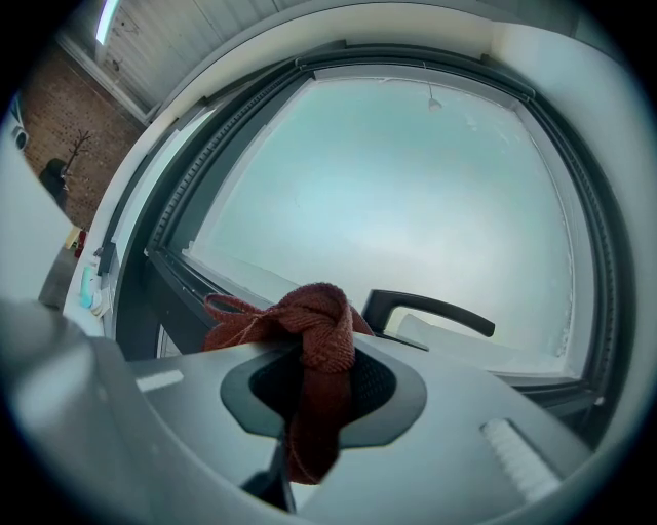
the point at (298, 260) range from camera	207 mm
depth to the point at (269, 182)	270 mm
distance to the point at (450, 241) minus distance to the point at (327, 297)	85 mm
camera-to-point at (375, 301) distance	140 mm
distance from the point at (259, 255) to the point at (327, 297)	180 mm
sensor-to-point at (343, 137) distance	260 mm
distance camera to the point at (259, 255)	226 mm
